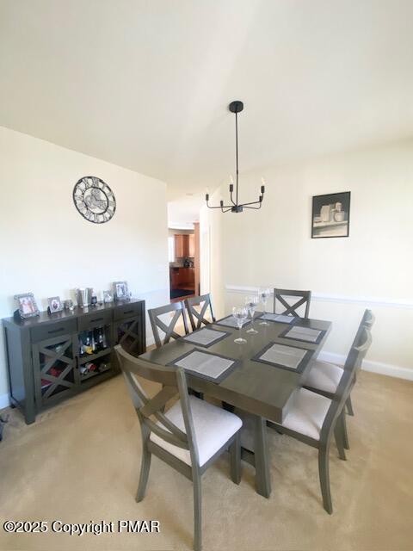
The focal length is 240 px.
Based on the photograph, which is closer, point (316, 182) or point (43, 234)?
point (43, 234)

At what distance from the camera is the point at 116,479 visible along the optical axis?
1.50 m

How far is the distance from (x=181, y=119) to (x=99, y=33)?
2.90 feet

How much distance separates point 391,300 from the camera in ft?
8.80

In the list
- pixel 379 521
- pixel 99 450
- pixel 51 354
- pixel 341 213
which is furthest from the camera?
pixel 341 213

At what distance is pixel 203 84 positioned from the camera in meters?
1.67

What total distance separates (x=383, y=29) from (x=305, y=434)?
226cm

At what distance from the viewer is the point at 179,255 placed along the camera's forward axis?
9758mm

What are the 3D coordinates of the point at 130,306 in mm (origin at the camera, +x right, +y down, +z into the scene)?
(-909, 365, 2809)

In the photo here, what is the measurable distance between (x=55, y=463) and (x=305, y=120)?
3.37 m

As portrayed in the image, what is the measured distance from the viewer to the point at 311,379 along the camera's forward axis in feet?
5.88

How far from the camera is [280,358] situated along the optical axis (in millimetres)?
1510

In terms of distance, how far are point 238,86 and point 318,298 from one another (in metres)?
2.50

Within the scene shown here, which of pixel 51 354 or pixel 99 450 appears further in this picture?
pixel 51 354

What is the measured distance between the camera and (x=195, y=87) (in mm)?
1698

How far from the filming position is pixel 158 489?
1435mm

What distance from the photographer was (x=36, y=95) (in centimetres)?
175

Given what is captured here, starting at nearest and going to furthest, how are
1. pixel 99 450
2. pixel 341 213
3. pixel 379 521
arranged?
pixel 379 521
pixel 99 450
pixel 341 213

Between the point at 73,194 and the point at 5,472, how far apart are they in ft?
8.11

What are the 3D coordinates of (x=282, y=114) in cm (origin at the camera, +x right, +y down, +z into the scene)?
(66, -140, 204)

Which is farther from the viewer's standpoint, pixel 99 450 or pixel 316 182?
pixel 316 182

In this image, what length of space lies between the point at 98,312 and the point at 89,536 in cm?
167

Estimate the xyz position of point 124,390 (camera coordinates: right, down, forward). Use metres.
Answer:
(-0.86, 1.20, 2.46)
